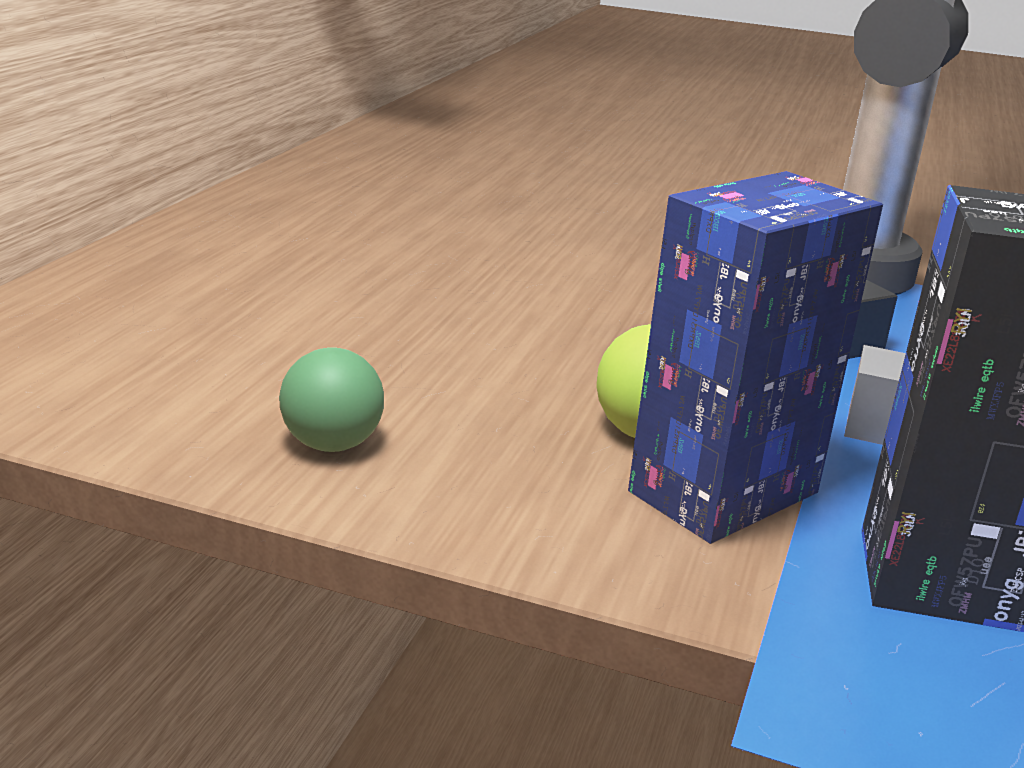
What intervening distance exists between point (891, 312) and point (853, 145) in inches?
6.72

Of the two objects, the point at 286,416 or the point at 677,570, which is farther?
the point at 286,416

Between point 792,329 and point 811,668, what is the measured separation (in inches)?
6.27

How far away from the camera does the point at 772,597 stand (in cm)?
54.8

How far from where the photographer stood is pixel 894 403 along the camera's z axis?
22.30 inches

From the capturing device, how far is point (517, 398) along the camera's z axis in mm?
713

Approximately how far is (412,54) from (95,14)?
2.002ft

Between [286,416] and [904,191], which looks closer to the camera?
[286,416]

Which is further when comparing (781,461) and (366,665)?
(366,665)

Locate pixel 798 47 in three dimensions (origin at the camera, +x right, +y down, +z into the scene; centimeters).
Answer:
(48.4, -56.8, 193.0)

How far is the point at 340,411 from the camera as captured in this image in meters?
0.607

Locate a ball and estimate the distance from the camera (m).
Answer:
[331, 399], 0.605 m

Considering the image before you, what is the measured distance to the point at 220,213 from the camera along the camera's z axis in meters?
0.980

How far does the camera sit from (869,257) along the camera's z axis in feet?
1.876

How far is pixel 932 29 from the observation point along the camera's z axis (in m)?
0.819

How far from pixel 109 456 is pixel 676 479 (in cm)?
30.4

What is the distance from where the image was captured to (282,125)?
1.143 m

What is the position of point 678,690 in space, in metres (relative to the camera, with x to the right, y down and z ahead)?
(0.269, 0.496, 1.849)
